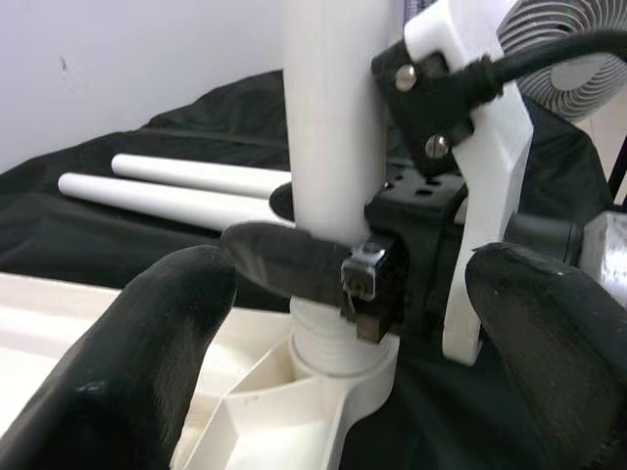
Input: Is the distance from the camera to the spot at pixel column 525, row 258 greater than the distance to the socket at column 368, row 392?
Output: no
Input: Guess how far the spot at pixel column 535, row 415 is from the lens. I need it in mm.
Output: 76
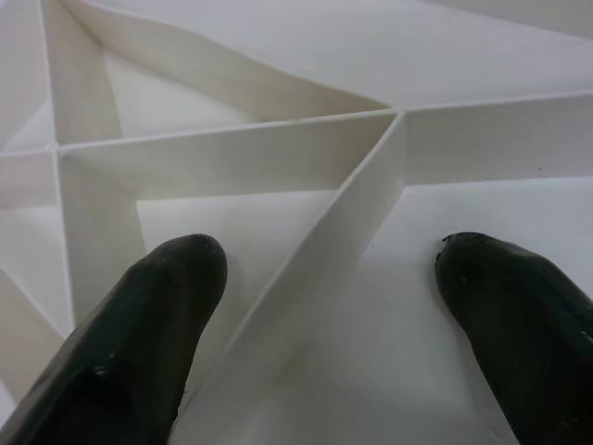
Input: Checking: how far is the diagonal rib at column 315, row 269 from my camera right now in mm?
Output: 95
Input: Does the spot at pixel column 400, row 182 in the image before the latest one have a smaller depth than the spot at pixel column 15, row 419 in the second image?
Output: no
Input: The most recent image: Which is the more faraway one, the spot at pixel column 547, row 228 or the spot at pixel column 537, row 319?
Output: spot at pixel column 547, row 228
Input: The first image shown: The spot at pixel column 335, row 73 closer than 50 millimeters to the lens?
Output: no
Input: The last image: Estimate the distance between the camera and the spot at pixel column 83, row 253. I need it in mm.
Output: 111
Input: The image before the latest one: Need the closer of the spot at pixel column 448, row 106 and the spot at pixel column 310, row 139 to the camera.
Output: spot at pixel column 448, row 106
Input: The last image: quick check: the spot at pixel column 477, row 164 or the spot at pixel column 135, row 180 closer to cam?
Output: spot at pixel column 477, row 164
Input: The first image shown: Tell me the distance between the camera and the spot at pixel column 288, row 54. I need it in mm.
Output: 127
